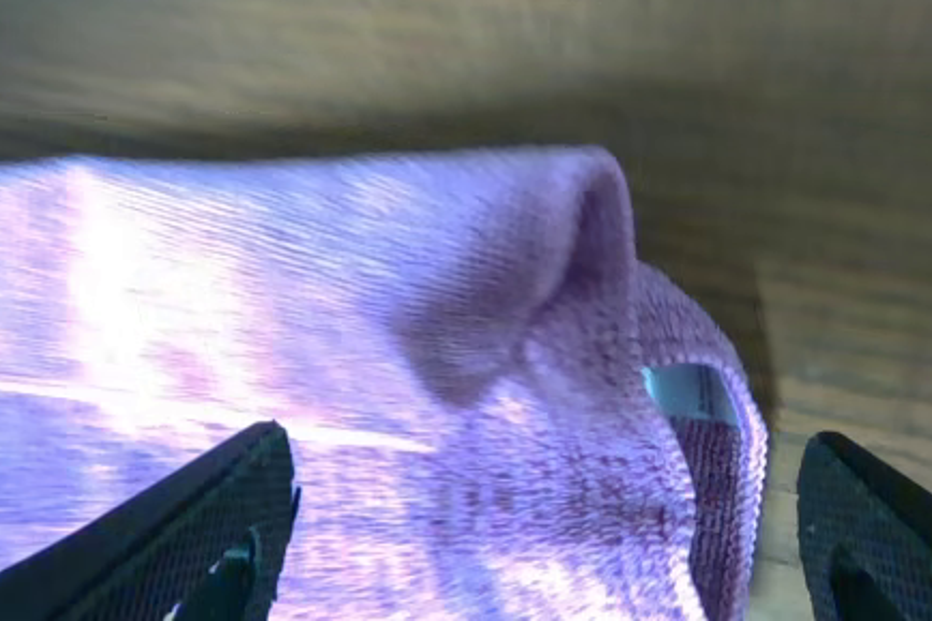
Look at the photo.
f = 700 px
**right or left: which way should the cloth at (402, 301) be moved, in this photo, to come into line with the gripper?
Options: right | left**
right

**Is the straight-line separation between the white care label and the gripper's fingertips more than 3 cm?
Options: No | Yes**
Yes

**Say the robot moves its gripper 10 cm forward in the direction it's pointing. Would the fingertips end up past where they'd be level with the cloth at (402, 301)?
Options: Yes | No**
Yes

